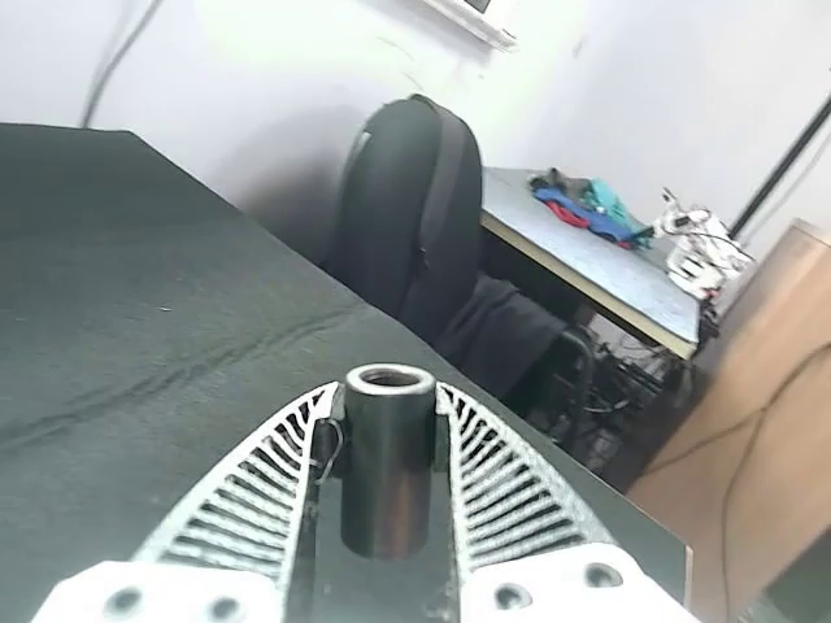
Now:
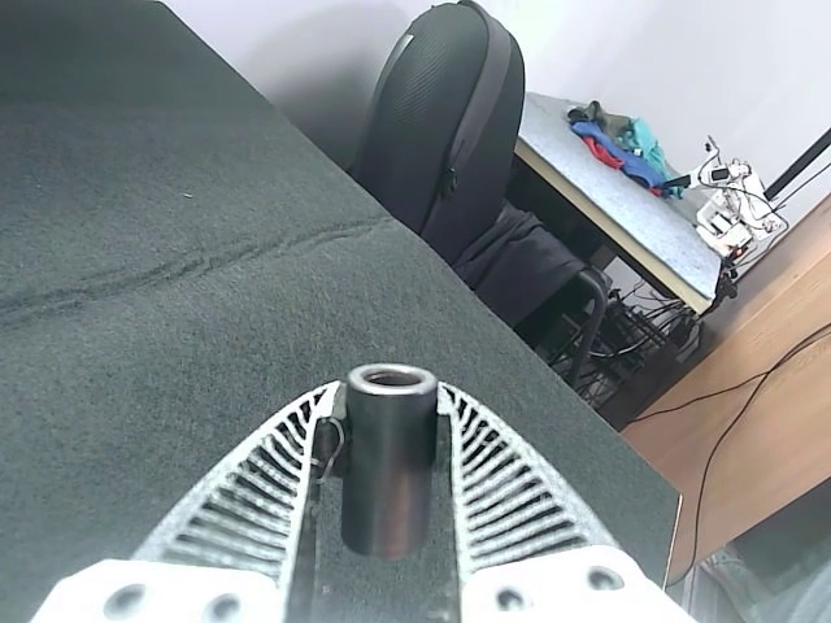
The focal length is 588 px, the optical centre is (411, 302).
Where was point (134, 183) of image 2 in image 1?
[113, 304]
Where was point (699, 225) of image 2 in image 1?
[670, 271]
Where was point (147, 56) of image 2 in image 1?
[120, 183]
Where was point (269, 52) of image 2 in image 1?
[238, 164]
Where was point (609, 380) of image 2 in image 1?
[612, 435]
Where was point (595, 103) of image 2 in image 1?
[554, 169]
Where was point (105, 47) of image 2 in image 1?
[79, 180]
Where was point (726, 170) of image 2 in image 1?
[686, 217]
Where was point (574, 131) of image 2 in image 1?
[537, 198]
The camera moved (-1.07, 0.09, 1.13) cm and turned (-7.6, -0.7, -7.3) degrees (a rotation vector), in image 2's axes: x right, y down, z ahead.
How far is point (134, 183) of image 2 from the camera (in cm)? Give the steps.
In image 1: (113, 304)
Lens distortion: small
With the camera's turn undone = (113, 304) rotated by (7.6, 0.7, 7.3) degrees = (125, 188)
Parallax in x = 125 - 134 = -9 px, too small to triangulate
Depth by eye ≈ 33.6 cm
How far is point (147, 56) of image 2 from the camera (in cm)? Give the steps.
In image 1: (120, 183)
Lens distortion: small
With the camera's turn undone = (120, 183) rotated by (7.6, 0.7, 7.3) degrees = (140, 63)
Parallax in x = 140 - 147 = -7 px, too small to triangulate
Depth by eye ≈ 44.8 cm
